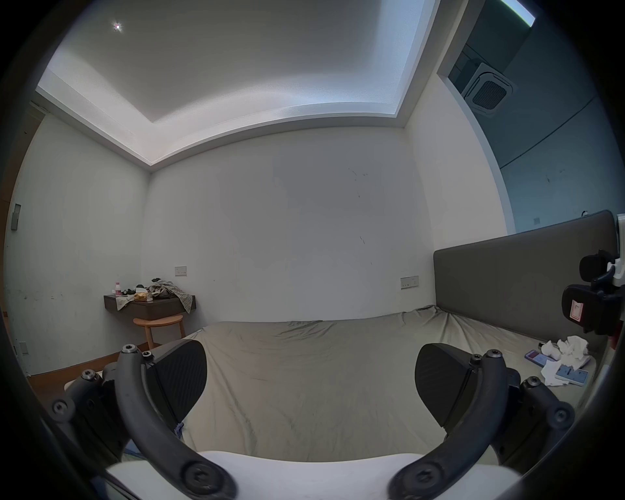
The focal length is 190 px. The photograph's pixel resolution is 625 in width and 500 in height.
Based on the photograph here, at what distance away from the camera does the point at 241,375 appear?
643 mm

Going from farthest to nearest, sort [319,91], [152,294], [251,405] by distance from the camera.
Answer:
[319,91], [152,294], [251,405]

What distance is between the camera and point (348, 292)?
4.879 feet

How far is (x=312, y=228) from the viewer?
5.117ft

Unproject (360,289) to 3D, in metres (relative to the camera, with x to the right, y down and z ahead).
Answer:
(0.398, 0.322, 1.481)

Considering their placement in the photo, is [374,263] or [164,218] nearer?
[374,263]

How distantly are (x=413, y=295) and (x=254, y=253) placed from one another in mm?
1438

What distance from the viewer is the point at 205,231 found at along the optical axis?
64.21 inches

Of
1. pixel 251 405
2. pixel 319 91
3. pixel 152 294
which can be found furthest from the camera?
pixel 319 91

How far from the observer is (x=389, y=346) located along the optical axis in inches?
33.04

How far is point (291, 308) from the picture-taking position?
1.506 metres

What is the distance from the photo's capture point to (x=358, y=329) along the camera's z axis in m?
1.181

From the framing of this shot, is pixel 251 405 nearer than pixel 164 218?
Yes

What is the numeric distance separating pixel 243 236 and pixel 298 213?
0.530 meters

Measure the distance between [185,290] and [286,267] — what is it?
111.6 centimetres

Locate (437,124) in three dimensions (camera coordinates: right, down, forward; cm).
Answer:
(101.4, -102.9, 104.7)

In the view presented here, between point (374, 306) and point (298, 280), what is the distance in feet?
2.214

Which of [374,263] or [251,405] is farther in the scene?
[374,263]

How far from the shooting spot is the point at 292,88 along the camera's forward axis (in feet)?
4.815

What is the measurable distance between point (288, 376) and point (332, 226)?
1.185 m

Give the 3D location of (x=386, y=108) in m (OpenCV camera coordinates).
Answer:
(0.826, -1.600, 1.566)

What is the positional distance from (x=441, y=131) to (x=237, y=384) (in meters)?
2.025

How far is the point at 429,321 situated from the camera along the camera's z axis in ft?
3.489
